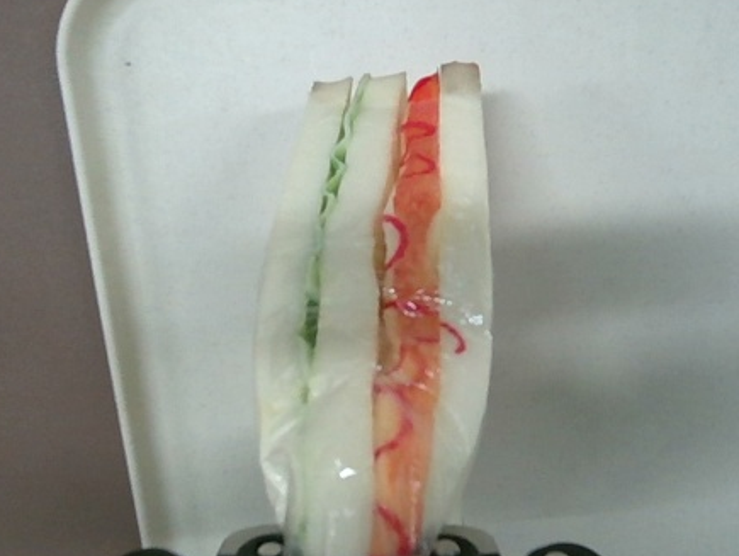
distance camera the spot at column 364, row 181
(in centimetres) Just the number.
14.2
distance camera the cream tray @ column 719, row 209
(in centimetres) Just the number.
21.4
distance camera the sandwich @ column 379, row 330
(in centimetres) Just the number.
12.1
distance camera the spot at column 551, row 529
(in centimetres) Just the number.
24.1
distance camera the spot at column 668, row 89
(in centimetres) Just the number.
20.8
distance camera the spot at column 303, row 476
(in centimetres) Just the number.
11.5
